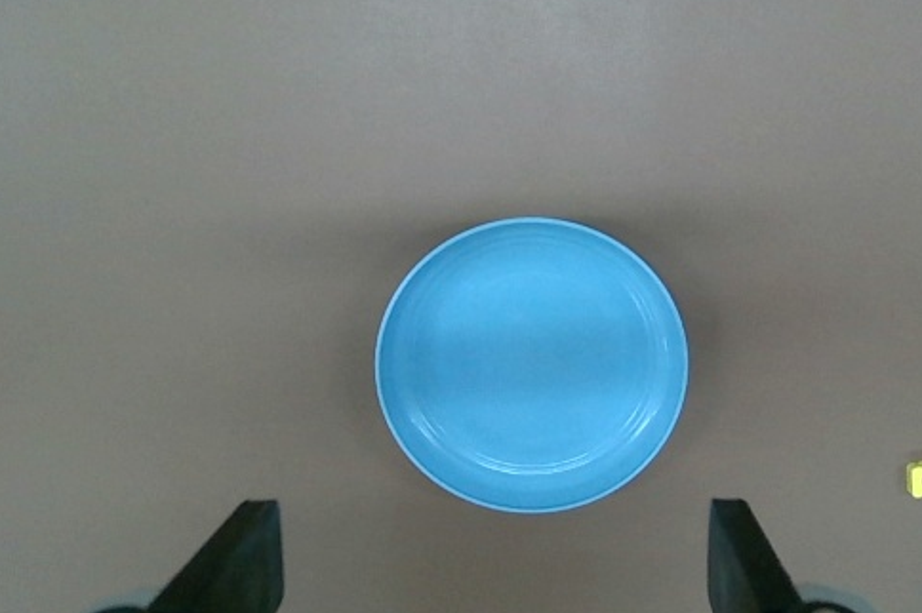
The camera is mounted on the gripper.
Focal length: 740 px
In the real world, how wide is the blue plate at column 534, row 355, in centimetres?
20
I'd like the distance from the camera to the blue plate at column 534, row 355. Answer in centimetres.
49
